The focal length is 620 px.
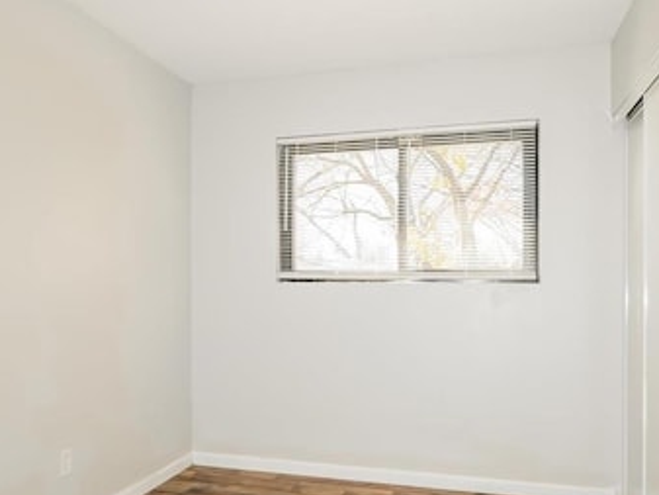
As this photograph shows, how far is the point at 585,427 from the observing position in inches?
140

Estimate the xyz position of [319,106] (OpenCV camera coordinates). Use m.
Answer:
(-0.07, -0.90, 4.03)

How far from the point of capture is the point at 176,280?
13.1ft

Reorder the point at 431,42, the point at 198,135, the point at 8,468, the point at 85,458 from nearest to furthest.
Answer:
the point at 8,468
the point at 85,458
the point at 431,42
the point at 198,135

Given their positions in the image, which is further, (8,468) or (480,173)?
(480,173)

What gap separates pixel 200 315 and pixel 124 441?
1.05m

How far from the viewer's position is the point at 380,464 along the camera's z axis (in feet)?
12.6

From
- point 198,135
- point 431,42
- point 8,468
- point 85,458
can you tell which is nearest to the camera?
point 8,468

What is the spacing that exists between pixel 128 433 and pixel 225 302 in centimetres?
109

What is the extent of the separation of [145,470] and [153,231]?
1.41 m

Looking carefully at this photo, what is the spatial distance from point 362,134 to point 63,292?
80.2 inches

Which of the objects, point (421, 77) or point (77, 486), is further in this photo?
point (421, 77)

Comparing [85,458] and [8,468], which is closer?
[8,468]

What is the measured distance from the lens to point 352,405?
12.7 ft

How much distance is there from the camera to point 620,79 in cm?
332

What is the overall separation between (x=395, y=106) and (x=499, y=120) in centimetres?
62

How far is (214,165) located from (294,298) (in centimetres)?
105

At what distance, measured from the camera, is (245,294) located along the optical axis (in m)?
4.08

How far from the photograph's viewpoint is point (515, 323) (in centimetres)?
365

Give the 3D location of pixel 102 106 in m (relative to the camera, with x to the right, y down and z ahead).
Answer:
(-1.19, -0.73, 3.21)

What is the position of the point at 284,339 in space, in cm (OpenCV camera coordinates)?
(-30, 60, 401)

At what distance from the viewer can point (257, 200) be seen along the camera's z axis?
4.09 meters

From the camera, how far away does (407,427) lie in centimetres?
379
